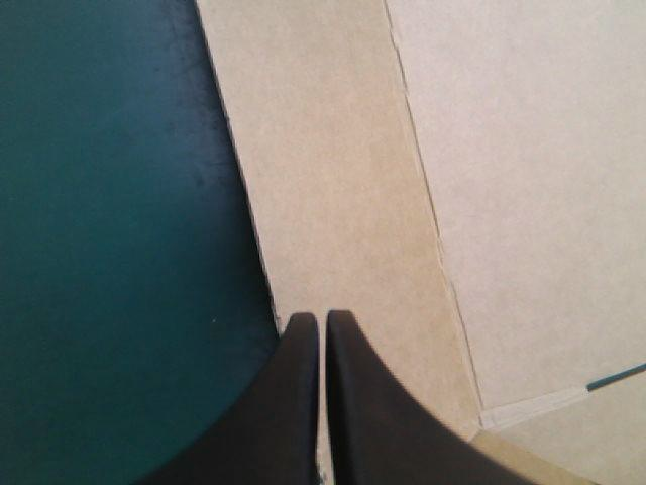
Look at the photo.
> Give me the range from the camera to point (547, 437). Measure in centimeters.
26.1 centimeters
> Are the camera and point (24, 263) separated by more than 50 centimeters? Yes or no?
no
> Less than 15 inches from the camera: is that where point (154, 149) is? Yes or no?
yes
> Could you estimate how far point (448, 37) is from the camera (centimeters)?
24.8 centimeters
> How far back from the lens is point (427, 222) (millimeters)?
246 millimeters
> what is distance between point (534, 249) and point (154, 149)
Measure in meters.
0.193 meters
